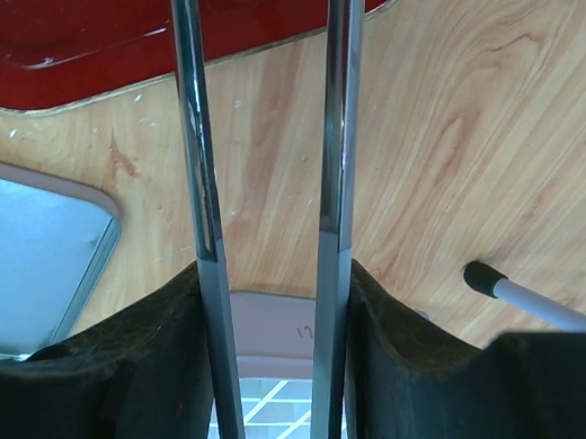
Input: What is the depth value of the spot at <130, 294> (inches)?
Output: 12
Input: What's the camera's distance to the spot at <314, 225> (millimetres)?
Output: 274
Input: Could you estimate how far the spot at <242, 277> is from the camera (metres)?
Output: 0.30
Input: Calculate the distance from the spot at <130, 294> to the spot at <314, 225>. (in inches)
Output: 5
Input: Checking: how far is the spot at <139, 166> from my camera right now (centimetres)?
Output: 22
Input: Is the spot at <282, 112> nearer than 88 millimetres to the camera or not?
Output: No.
